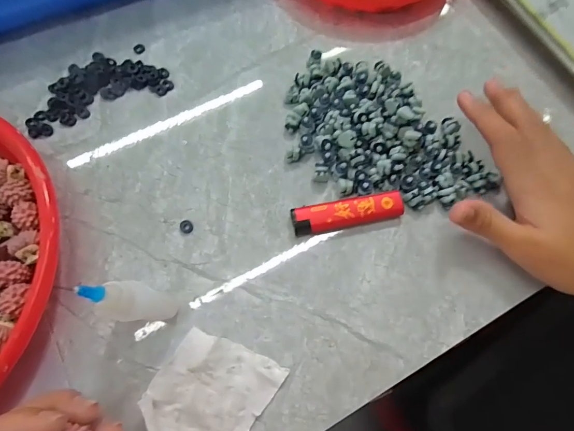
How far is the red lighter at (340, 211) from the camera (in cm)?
23.7
